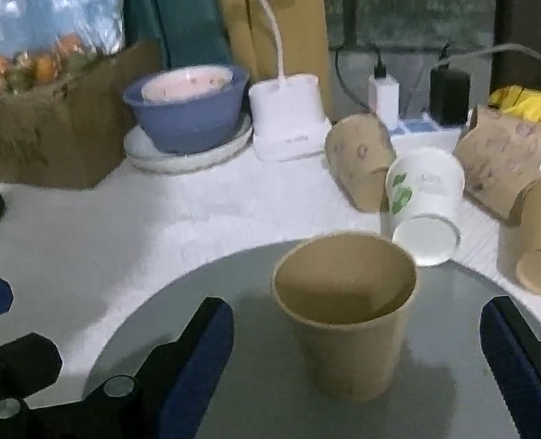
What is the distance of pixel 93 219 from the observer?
0.442 metres

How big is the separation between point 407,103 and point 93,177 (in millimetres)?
403

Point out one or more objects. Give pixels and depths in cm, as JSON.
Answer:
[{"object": "table", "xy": [88, 241], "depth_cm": 41.0}, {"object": "brown paper cup", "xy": [346, 313], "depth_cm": 25.0}]

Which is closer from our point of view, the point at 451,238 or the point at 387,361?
the point at 387,361

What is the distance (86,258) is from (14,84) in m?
0.256

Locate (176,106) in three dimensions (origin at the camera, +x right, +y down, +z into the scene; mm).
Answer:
(-109, -124, 461)

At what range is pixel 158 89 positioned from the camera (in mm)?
536

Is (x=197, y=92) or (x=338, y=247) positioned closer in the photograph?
(x=338, y=247)

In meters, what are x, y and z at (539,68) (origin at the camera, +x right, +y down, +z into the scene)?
(0.372, -0.212, 0.480)

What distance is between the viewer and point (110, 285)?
351mm

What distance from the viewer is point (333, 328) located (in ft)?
0.594

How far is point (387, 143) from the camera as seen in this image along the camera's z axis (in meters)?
0.394

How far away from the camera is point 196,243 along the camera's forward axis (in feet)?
1.276

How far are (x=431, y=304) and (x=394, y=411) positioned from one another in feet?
0.304

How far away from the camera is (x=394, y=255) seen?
0.218m

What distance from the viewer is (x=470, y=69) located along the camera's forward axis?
1.856 feet

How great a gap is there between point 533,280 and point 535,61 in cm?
38.2

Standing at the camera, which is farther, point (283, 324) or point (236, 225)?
point (236, 225)
